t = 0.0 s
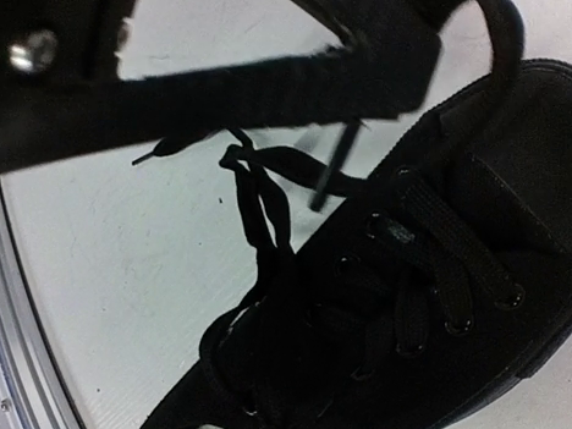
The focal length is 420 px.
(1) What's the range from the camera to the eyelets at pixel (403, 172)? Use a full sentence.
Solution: In camera coordinates, the eyelets at pixel (403, 172) have a depth of 13 cm.
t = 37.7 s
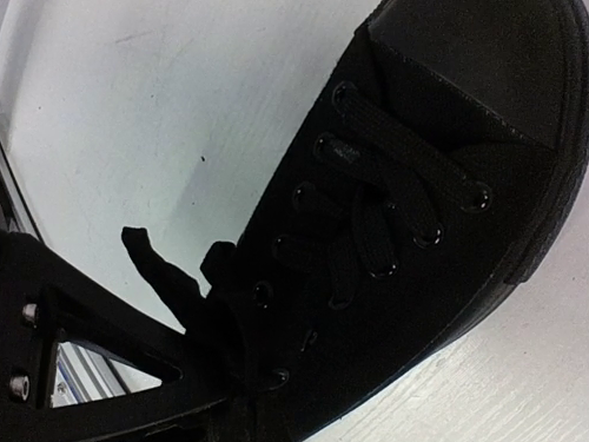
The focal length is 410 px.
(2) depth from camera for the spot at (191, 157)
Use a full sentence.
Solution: The depth of the spot at (191, 157) is 21 cm.
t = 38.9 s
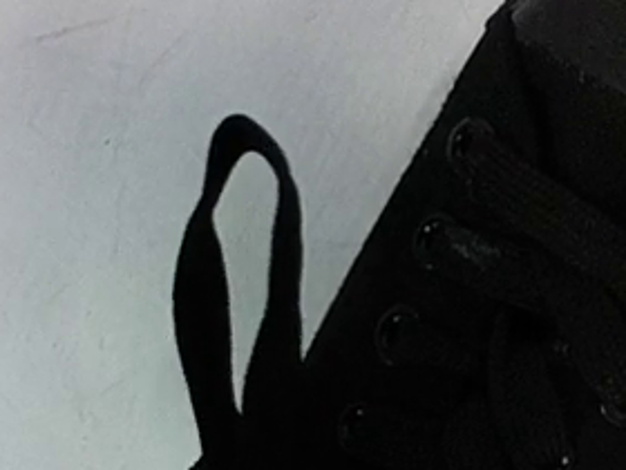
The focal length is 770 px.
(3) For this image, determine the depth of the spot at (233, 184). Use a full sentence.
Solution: The z-distance from the camera to the spot at (233, 184) is 21 cm.
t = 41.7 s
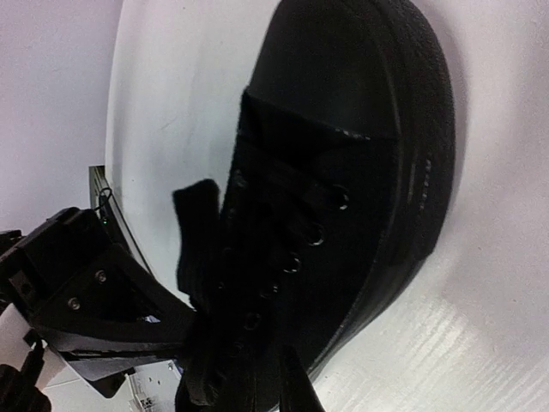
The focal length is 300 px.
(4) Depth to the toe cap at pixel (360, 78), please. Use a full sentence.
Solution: From the viewpoint of this photo, the toe cap at pixel (360, 78) is 7 cm away.
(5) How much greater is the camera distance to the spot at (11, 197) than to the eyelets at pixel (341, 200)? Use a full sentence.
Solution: The depth of the spot at (11, 197) exceeds that of the eyelets at pixel (341, 200) by 39 cm.
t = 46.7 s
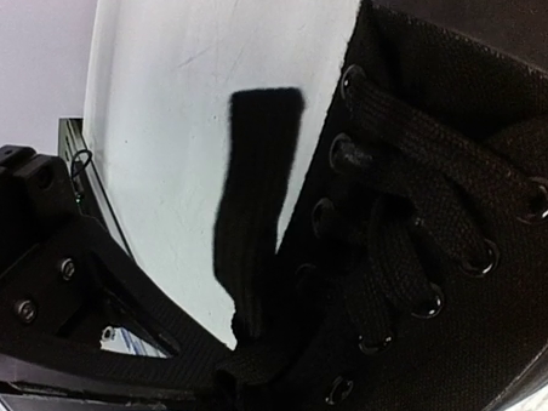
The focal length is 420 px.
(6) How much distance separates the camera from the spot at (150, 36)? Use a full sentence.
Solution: The camera depth at the spot at (150, 36) is 32 cm.
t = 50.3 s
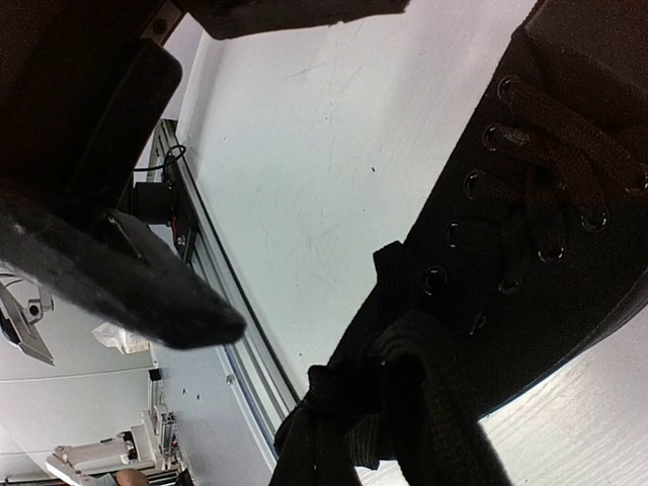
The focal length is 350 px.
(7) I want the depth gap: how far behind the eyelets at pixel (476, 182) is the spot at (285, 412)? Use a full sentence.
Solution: Relative to the camera, the spot at (285, 412) is deeper than the eyelets at pixel (476, 182) by 16 cm.
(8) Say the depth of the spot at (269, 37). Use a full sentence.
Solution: The spot at (269, 37) is at a depth of 30 cm.
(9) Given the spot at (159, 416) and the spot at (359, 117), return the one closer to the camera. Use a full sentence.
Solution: Of the two, the spot at (159, 416) and the spot at (359, 117), the one nearest the camera is the spot at (359, 117).
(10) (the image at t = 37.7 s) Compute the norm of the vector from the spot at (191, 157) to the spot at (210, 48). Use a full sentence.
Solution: Between the spot at (191, 157) and the spot at (210, 48), the distance is 6 cm.
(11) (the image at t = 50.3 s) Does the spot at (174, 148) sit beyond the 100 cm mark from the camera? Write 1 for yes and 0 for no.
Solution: 0
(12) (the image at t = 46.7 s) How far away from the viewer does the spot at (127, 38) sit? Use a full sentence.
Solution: Looking through the camera, the spot at (127, 38) is about 37 cm away.
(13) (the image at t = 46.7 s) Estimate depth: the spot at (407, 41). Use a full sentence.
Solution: The distance between the lens and the spot at (407, 41) is 8 cm.
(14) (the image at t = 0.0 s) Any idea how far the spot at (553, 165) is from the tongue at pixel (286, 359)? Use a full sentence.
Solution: As the crow flies, the spot at (553, 165) to the tongue at pixel (286, 359) is 10 cm.
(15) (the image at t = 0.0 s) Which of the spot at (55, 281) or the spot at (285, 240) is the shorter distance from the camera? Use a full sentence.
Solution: The nearer to the camera, of the spot at (55, 281) and the spot at (285, 240), is the spot at (285, 240).
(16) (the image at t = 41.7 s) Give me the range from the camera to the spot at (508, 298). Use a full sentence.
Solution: The spot at (508, 298) appears at a camera distance of 8 cm.
